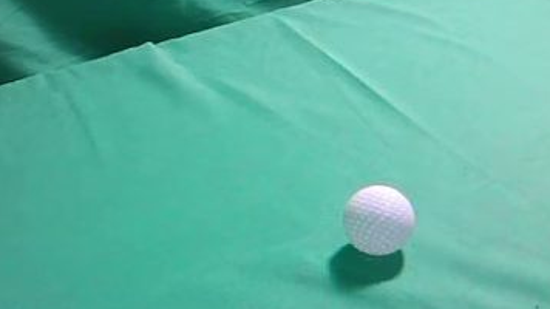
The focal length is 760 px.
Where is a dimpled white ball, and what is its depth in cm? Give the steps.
Pixel: (379, 217)
Opposite edges: (343, 220), (414, 220)
Apparent size = 414 - 343 = 71 px
Actual size ≈ 3.9 cm
Distance = focal length × actual size / apparent size = 760 × 3.9 / 71 = 41.7 cm
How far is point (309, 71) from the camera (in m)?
0.655
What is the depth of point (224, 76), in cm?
67.4
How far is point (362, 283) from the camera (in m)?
0.427
